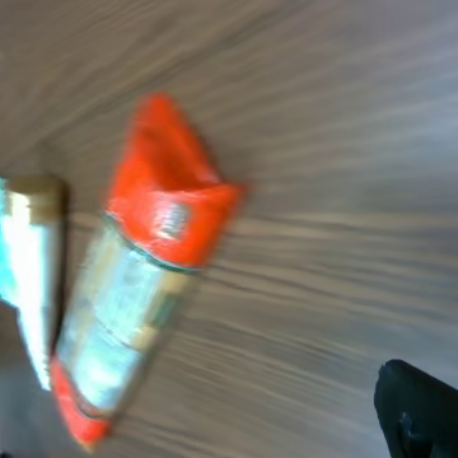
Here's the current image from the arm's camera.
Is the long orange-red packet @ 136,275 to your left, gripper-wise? Yes.
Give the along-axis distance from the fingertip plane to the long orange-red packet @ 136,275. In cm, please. I'd say 15.0 centimetres.
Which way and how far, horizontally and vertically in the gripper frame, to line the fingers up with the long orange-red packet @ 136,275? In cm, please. It's 2.8 centimetres left and 6.4 centimetres down in the gripper's frame.
